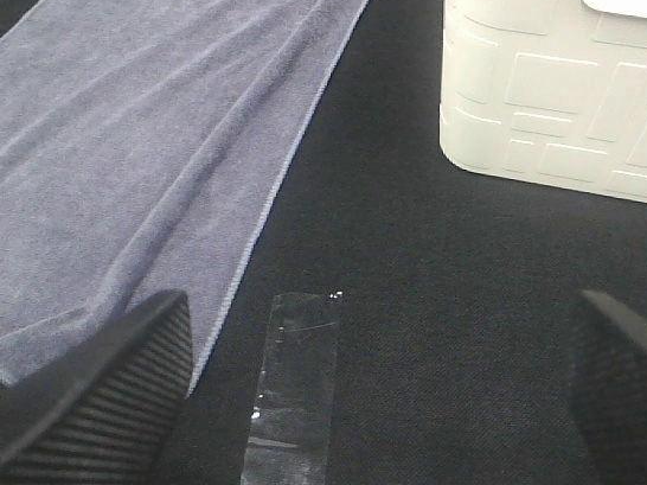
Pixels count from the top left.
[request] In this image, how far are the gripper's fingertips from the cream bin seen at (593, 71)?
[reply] Approximately 27.7 cm
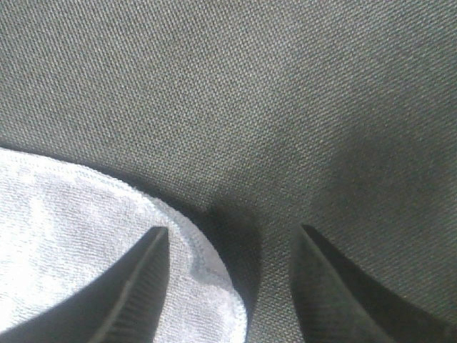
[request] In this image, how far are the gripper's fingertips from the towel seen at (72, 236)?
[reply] Approximately 9.0 cm
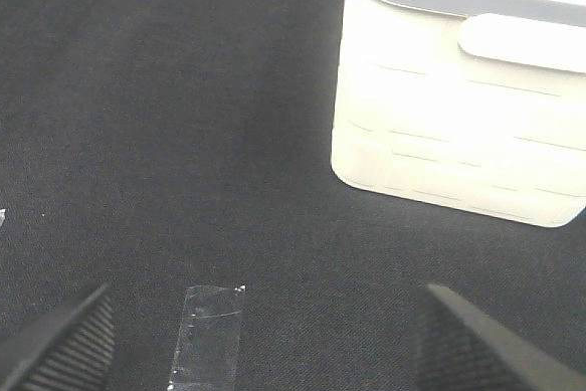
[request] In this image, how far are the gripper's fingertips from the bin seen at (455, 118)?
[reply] Approximately 28.6 cm
